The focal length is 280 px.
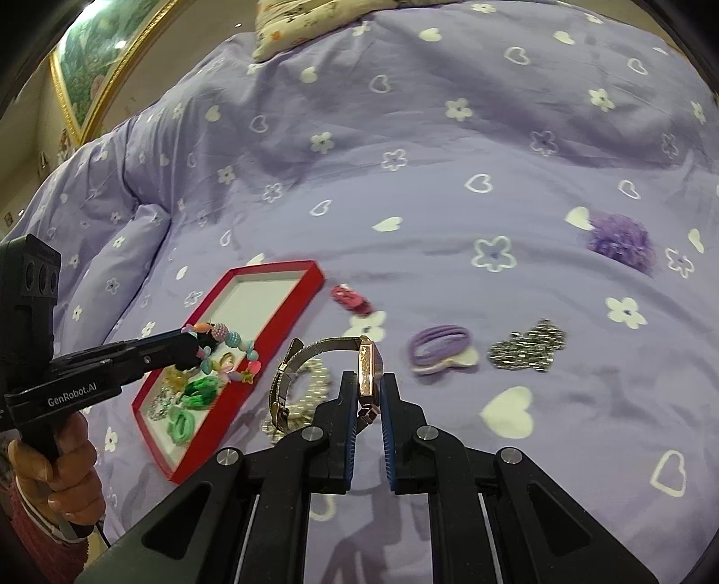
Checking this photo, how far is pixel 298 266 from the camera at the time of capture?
33.7cm

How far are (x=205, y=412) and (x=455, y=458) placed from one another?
10.92 inches

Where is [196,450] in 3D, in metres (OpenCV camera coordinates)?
(-0.151, 0.128, 0.190)

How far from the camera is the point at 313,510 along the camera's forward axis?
15.0 centimetres

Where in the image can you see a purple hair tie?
[443, 348]

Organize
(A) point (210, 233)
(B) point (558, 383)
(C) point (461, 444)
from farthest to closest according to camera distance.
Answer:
(A) point (210, 233)
(B) point (558, 383)
(C) point (461, 444)

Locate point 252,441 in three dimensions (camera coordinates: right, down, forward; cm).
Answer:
(-9.9, 11.7, 20.7)

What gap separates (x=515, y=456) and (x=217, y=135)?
0.673 m

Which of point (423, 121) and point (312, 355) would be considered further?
point (423, 121)

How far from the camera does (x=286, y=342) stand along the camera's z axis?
27.9 cm

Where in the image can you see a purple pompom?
(622,242)

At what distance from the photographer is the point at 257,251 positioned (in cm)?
45.2

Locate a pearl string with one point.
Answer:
(310, 395)

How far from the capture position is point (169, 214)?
66.5cm

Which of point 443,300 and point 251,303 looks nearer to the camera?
point 443,300

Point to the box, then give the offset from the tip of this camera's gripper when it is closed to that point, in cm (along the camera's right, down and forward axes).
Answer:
(314,279), offset (-6.0, -7.0, 18.4)

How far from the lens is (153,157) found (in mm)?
523

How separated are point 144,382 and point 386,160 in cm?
51.7

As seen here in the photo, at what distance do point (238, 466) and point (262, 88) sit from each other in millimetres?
597

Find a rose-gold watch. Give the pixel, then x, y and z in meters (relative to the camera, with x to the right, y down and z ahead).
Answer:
[366,368], at (0.001, 0.027, 0.125)

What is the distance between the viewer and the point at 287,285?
1.162 feet

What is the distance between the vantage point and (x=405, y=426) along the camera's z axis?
8.5cm

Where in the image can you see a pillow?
[305, 27]
